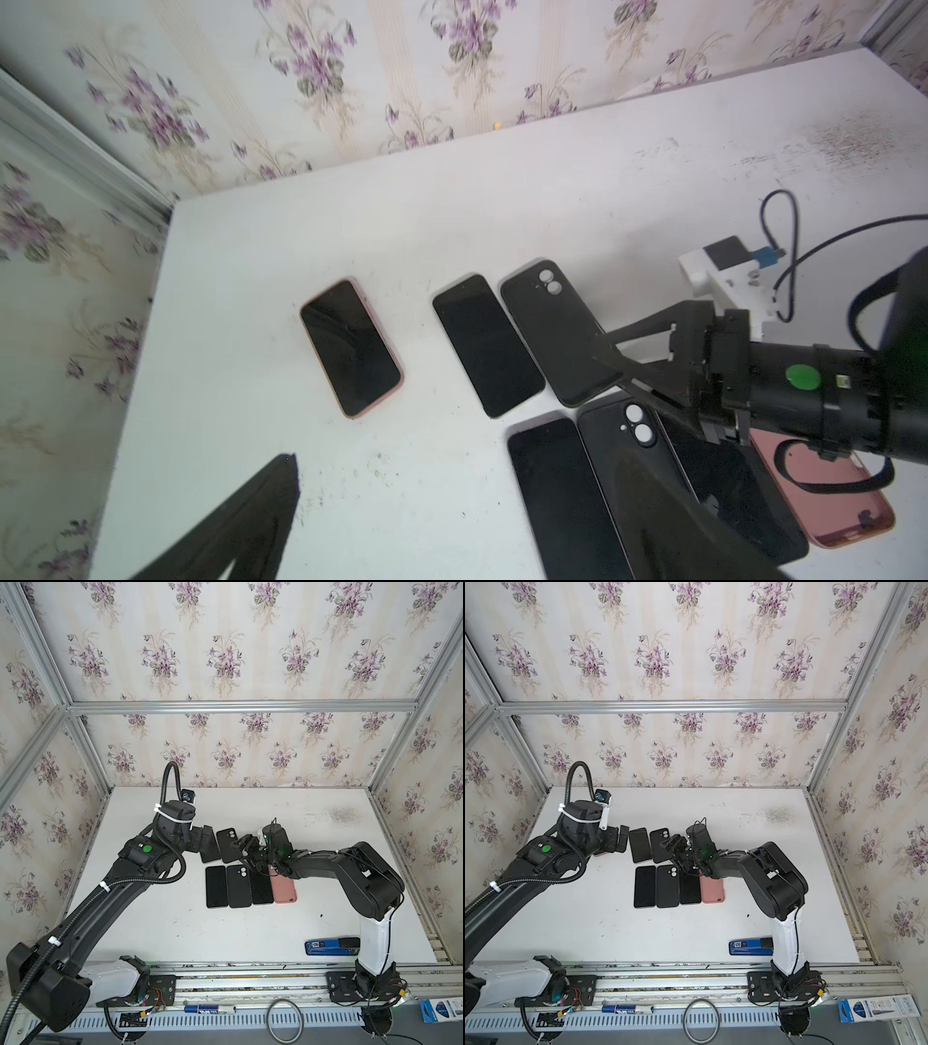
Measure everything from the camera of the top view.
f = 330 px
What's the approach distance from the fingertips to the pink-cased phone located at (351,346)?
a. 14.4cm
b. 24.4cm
b

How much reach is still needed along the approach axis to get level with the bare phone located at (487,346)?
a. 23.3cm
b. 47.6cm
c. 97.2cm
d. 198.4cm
a

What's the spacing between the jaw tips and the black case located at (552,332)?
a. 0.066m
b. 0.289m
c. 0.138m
b

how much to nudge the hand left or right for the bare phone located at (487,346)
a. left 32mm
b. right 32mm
b

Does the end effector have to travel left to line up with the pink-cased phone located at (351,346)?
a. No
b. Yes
b

